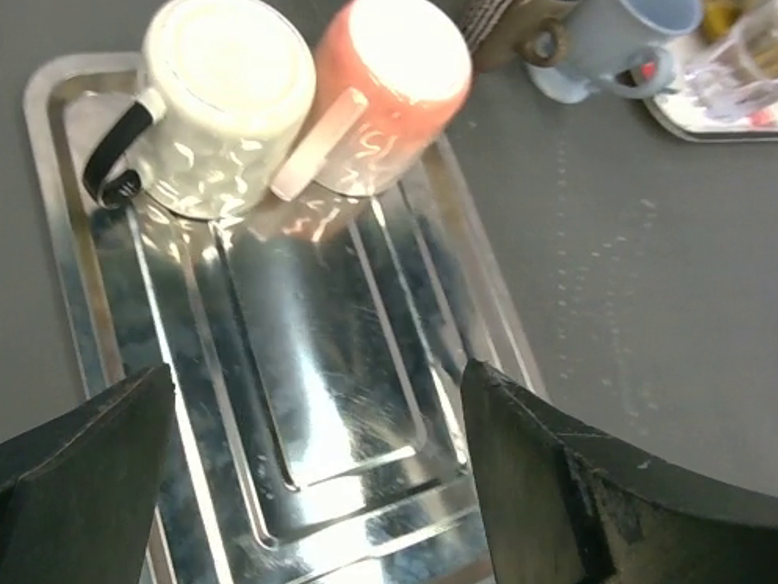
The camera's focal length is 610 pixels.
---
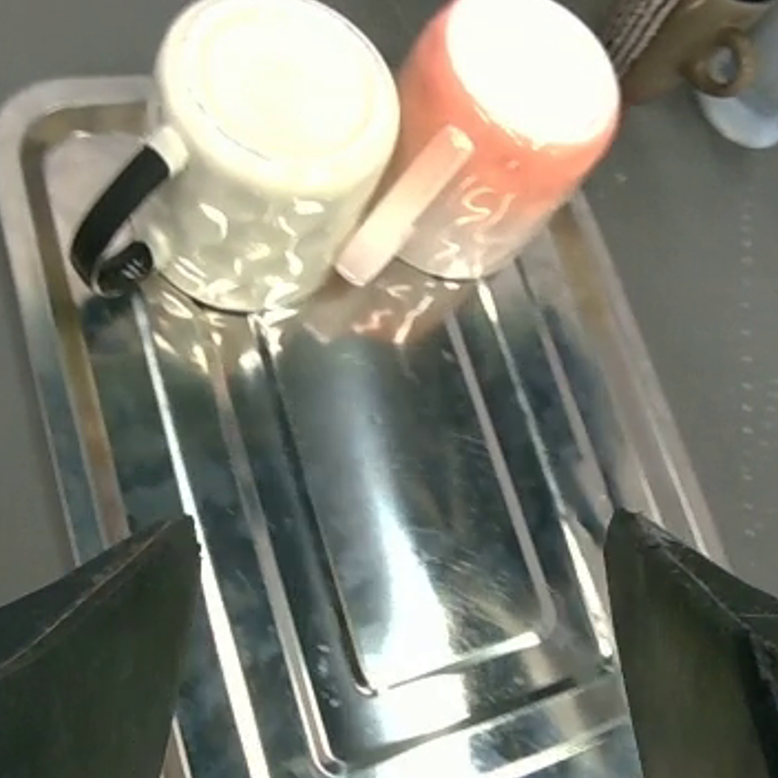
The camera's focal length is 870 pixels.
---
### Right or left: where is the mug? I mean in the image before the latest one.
left

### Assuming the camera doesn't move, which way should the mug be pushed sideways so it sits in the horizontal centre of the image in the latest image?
right

